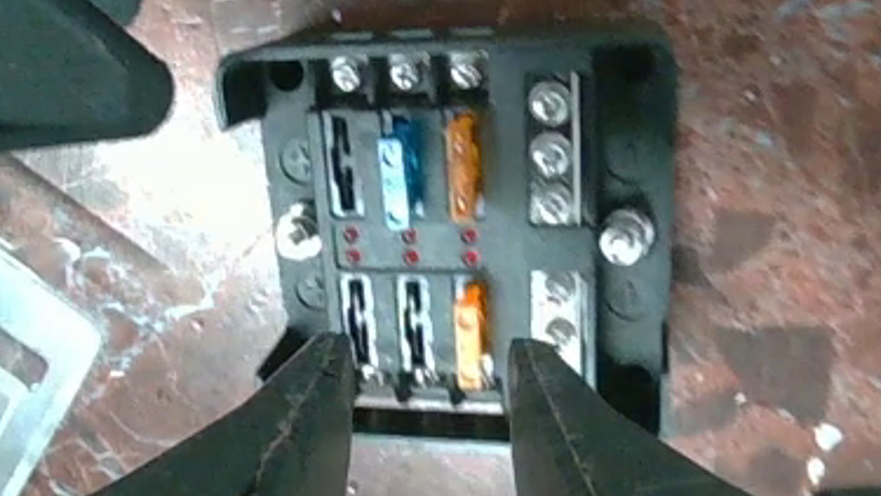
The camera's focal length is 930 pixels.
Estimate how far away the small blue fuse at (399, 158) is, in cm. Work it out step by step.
Physical size ≈ 2.2 cm
Endpoints: (397, 118), (404, 228)
Size in the image = sqrt((404 - 397)^2 + (228 - 118)^2) = 110 px
Distance from the camera = focal length * physical size / size in the image = 930 * 2.2 / 110 = 18.6 cm
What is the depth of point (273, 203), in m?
0.20
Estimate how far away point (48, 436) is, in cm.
23.2
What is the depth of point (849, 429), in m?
0.21
